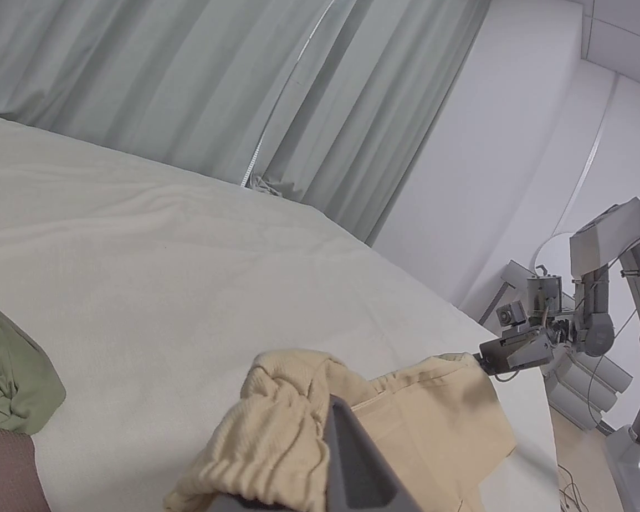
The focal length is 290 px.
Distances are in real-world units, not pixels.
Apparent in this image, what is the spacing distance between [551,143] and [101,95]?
300.1cm

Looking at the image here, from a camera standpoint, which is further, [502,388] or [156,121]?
[156,121]

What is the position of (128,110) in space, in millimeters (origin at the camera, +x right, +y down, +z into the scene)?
(-681, -519, 827)

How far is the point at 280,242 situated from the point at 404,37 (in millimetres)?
1536

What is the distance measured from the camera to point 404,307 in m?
0.808

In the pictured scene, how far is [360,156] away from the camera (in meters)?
1.793

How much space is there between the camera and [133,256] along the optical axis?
0.375 metres

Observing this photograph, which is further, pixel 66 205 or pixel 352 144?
pixel 352 144

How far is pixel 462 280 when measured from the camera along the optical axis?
83.36 inches

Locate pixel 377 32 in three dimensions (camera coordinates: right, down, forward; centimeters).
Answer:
(31.5, -117.6, 126.5)

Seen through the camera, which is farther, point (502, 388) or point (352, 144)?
point (352, 144)

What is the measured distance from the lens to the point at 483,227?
2.024 metres

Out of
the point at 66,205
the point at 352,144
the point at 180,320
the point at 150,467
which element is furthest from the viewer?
the point at 352,144

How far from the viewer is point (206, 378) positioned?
267mm

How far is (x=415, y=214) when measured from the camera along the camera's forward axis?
220.8 cm

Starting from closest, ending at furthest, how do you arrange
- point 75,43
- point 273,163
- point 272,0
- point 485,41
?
point 75,43 → point 272,0 → point 273,163 → point 485,41

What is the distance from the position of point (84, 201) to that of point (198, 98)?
75.3 cm

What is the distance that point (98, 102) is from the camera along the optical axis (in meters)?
0.737

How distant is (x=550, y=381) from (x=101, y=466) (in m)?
2.809

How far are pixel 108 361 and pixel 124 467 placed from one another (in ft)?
0.340

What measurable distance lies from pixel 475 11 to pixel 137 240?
2.787 metres

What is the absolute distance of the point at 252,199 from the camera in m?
1.139

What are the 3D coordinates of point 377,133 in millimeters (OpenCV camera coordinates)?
(372, -786, 1743)
